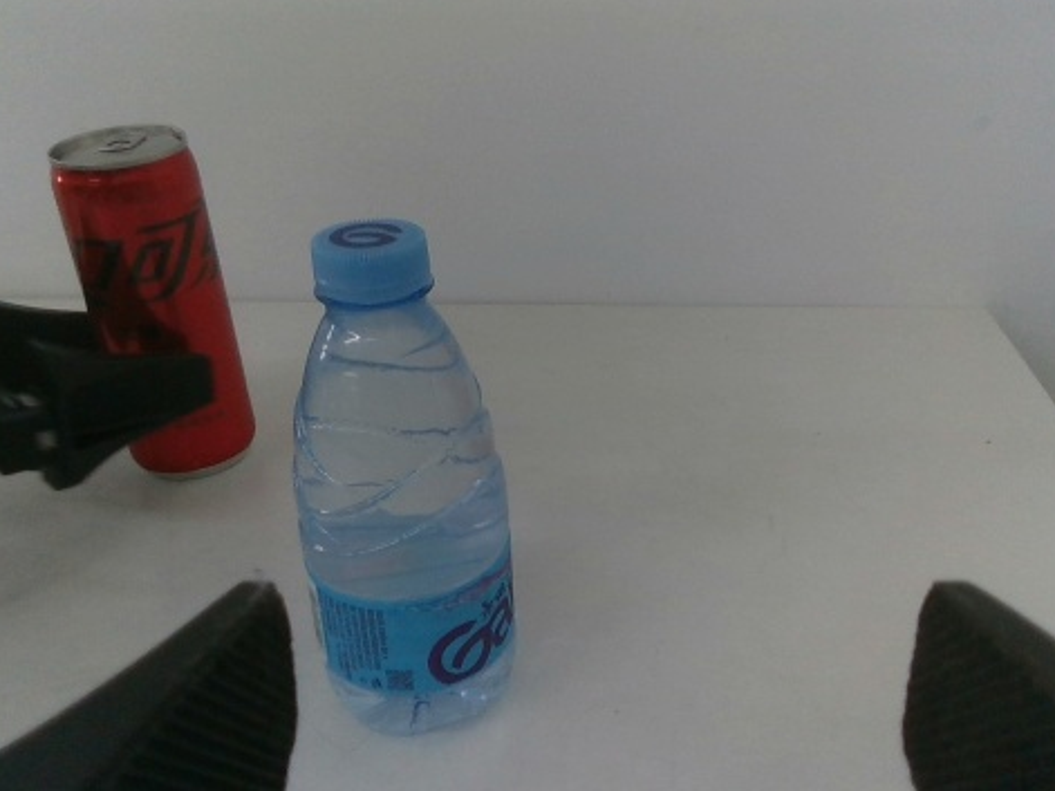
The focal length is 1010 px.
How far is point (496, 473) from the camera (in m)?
0.320
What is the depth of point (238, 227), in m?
0.639
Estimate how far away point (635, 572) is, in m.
0.407
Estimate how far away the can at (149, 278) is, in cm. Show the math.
Real size ≈ 15.6 cm
Endpoints: (112, 128), (198, 472)
Size in the image = √((198 - 112)² + (472 - 128)²) = 355 px
Depth = focal length × real size / size in the image = 1010 × 15.6 / 355 = 44.4 cm
